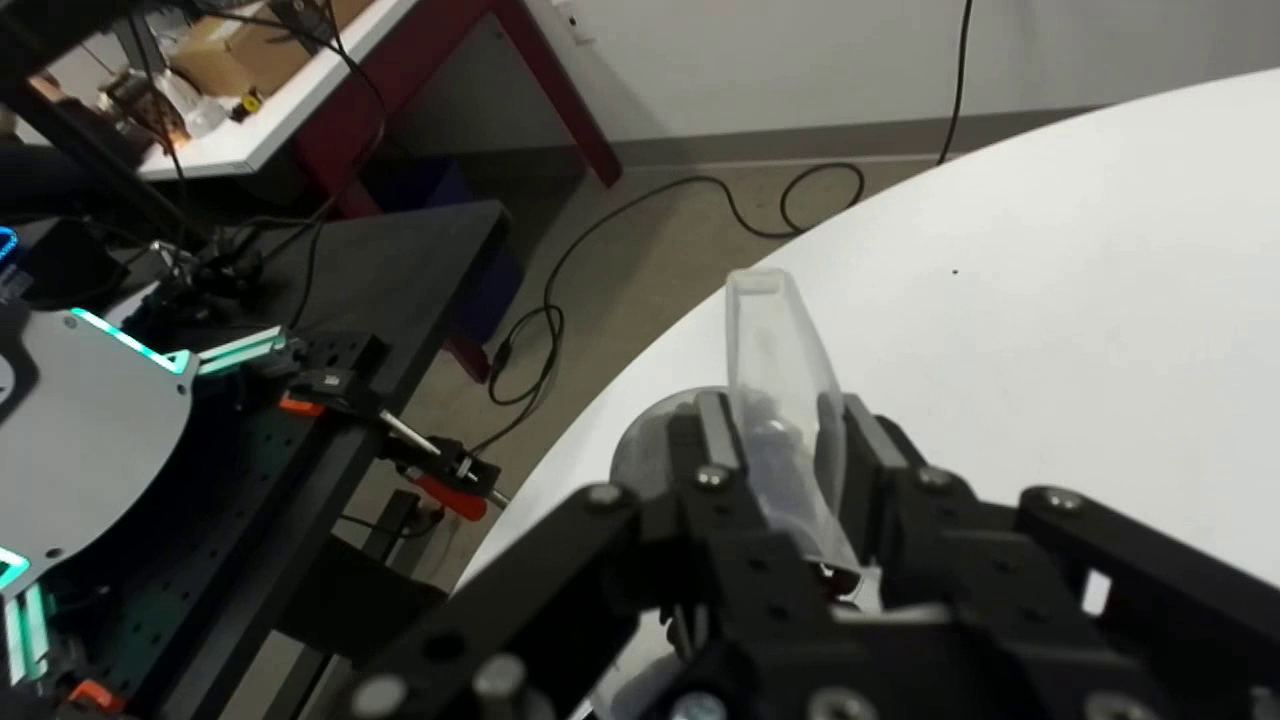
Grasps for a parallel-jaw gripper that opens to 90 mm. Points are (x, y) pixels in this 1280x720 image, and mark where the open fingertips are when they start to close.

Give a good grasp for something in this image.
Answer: [[274, 413], [380, 398]]

